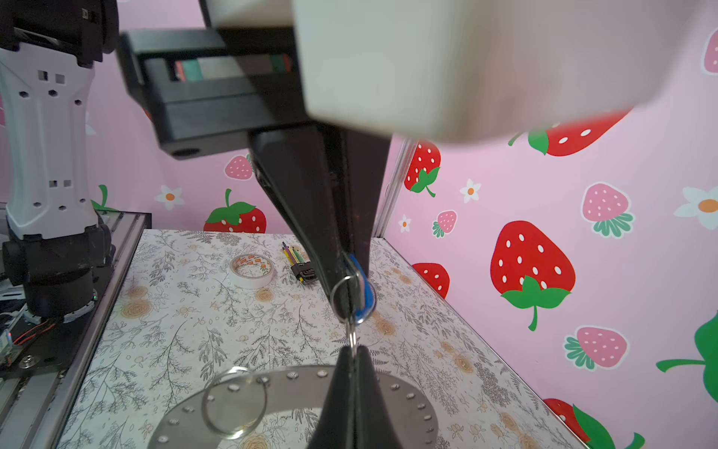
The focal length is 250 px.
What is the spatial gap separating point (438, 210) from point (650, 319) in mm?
475

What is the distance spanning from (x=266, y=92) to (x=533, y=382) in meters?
0.720

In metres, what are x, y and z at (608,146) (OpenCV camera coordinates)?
(0.478, -0.127, 0.473)

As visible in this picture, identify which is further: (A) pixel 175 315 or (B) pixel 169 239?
(B) pixel 169 239

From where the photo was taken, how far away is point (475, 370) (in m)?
0.514

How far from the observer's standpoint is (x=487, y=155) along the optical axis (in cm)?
67.3

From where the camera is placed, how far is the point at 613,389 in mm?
440

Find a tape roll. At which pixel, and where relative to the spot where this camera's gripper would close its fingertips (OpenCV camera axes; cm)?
[251,270], offset (-23.1, 5.9, 46.9)

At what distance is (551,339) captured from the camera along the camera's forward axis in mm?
522

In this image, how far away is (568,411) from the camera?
0.488m

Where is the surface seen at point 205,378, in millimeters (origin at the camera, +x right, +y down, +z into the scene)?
(-210, 210, 353)

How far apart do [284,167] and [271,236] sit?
0.692 metres

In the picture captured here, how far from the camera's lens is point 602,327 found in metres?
0.459

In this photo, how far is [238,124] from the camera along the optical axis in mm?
71

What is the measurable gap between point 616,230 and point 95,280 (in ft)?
3.012

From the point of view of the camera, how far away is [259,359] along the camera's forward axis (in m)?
0.399

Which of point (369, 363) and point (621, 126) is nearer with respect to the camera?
point (369, 363)

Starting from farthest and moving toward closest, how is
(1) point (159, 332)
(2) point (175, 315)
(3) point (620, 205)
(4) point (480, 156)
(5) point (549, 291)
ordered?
(4) point (480, 156)
(5) point (549, 291)
(3) point (620, 205)
(2) point (175, 315)
(1) point (159, 332)
